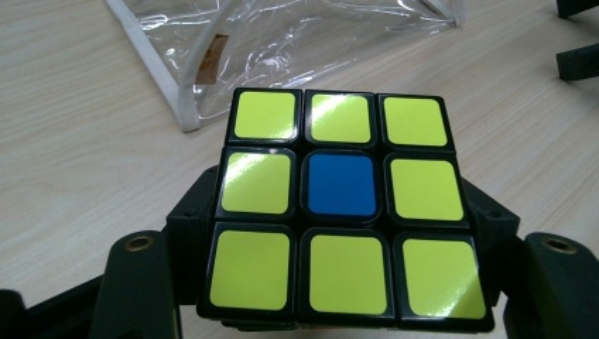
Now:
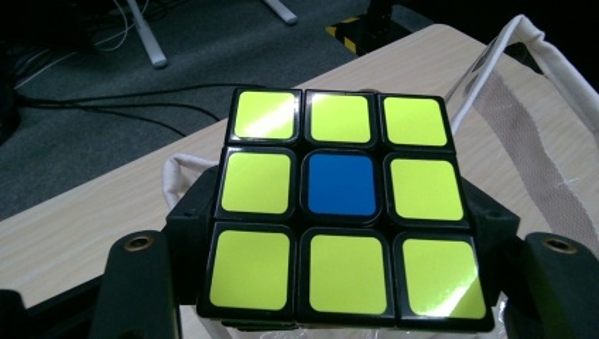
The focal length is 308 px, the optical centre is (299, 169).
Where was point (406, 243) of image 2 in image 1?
moved
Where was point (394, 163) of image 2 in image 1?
moved
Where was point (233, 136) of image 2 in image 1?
moved
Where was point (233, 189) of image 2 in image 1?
moved
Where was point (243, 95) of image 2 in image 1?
moved
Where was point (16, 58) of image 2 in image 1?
out of view
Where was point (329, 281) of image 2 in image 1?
moved
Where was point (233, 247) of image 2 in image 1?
moved
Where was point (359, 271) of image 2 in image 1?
moved
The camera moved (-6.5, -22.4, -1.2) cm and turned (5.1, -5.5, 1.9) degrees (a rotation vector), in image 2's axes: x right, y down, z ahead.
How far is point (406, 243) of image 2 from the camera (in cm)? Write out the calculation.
In image 1: it moved, so can't triangulate
Depth by eye ≈ 6.9 cm
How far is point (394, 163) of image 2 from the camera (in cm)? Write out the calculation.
In image 1: it moved, so can't triangulate
Depth by eye ≈ 7.9 cm
